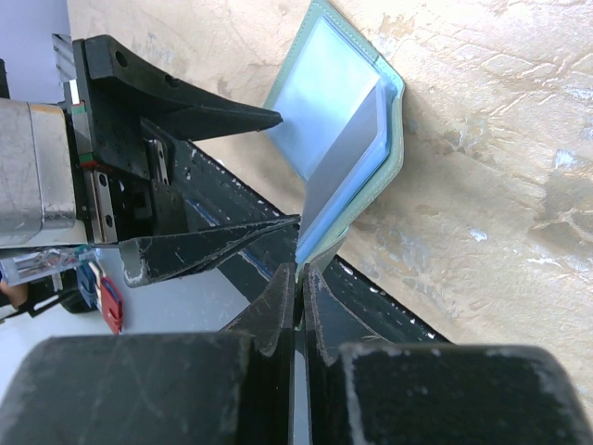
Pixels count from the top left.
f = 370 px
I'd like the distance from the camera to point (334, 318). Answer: 8.9 centimetres
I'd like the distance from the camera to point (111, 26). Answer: 43.9 centimetres
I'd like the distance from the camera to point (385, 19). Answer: 19.8 centimetres
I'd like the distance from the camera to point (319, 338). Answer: 7.6 centimetres
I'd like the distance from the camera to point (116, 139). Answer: 17.9 centimetres
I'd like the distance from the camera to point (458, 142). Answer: 18.9 centimetres
